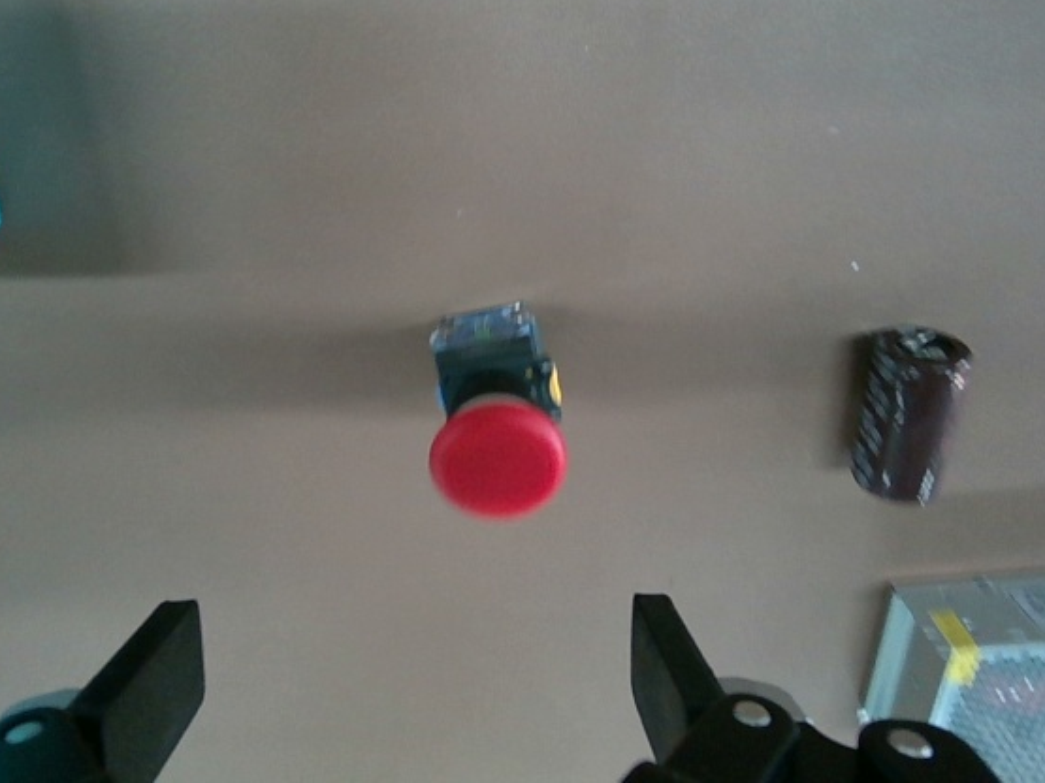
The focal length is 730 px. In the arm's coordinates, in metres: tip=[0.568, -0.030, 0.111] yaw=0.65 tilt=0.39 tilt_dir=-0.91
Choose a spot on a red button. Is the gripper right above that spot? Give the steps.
Red button: at (496, 458)
Where the gripper would land: (429, 482)
Error right in the image ≈ 0.019 m
Error up in the image ≈ 0.008 m
Image right, in the arm's axes = (cos(yaw), sin(yaw)) = (cos(0.65), sin(0.65)) = (0.796, 0.605)
Image up, in the arm's axes = (-sin(yaw), cos(yaw)) = (-0.605, 0.796)
Move = error right · image right + error up · image up = 0.019 · (0.796, 0.605) + 0.008 · (-0.605, 0.796) = (0.010, 0.018) m
New position = tip + move = (0.568, -0.030) + (0.010, 0.018) = (0.578, -0.012) m
Distance to move = √(0.010² + 0.018²) = 0.021 m
Lined up (within 0.02 m)? 0.021 ≥ 0.02, so no
